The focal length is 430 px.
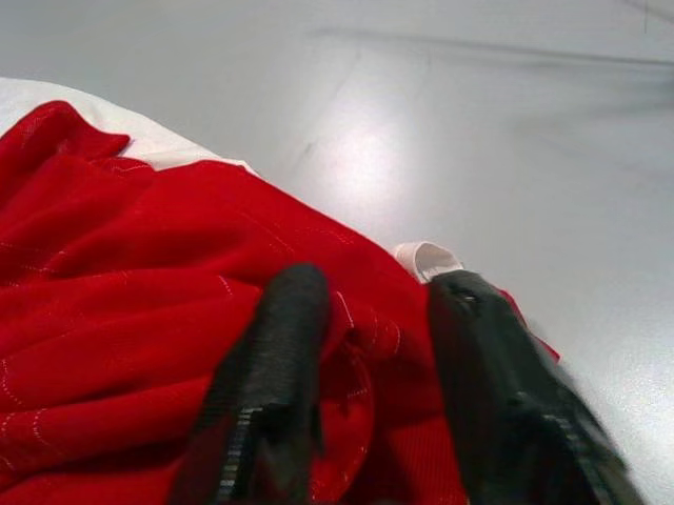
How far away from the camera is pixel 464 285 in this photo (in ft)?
0.276

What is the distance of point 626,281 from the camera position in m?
0.172

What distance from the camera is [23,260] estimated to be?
0.143 meters

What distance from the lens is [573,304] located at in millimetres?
169

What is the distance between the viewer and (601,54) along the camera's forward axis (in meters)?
0.257

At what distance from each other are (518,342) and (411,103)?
8.43 inches

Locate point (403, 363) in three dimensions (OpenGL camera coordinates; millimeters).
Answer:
(16, -25, -101)

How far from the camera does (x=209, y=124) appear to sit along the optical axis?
27.1 cm

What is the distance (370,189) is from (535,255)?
0.085 metres

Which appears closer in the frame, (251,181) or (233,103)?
(251,181)

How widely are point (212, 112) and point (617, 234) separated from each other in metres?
0.239

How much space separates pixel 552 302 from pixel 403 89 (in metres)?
0.159

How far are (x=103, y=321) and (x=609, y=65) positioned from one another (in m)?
0.293

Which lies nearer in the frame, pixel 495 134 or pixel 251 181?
pixel 251 181

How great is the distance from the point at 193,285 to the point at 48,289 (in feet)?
0.143

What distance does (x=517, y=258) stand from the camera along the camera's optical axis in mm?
185

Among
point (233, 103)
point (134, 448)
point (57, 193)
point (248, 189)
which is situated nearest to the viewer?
point (134, 448)

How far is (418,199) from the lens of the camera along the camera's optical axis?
212mm

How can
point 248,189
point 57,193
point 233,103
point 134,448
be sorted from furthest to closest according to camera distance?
point 233,103
point 57,193
point 248,189
point 134,448

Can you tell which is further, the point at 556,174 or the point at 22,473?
the point at 556,174

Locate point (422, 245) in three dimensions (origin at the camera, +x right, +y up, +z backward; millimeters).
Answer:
(33, 4, -165)

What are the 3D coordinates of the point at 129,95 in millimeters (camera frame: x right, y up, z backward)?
(-148, 116, -303)

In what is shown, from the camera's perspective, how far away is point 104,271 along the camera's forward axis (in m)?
0.131
